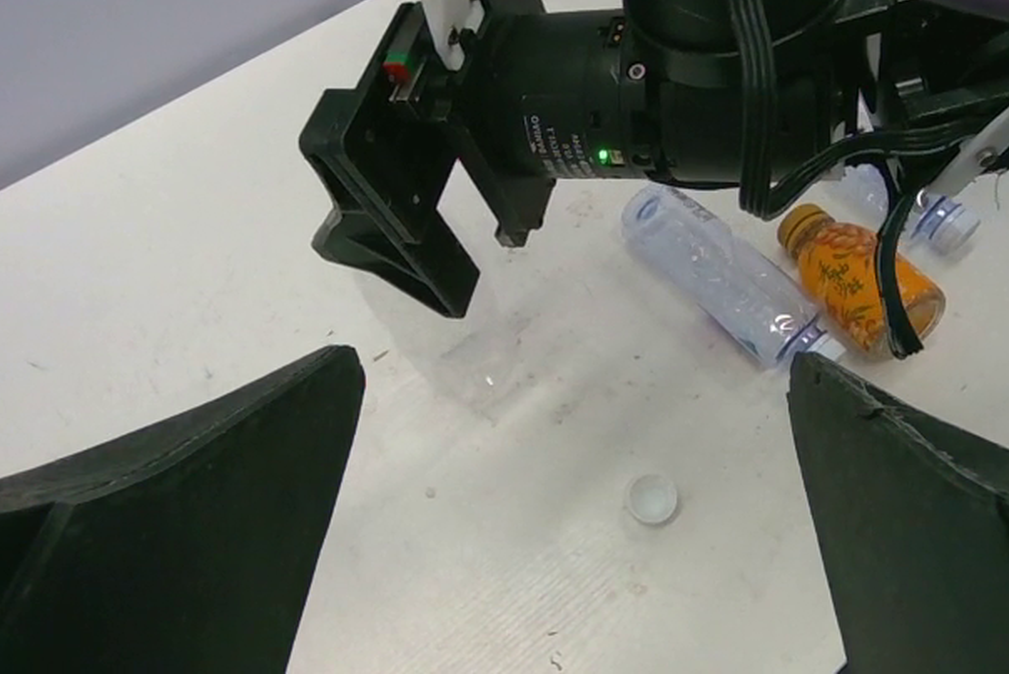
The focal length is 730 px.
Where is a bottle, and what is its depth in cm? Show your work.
Location: (682, 239)
Opposite edges: (707, 310), (757, 252)
Size in pixels = sqrt((757 - 707)^2 + (310 - 252)^2) = 77 px
Physical size: about 5.4 cm
Depth = focal length * physical size / size in pixels = 730 * 5.4 / 77 = 51.2 cm
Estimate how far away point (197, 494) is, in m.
0.09
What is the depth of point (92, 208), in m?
0.60
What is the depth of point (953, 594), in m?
0.08
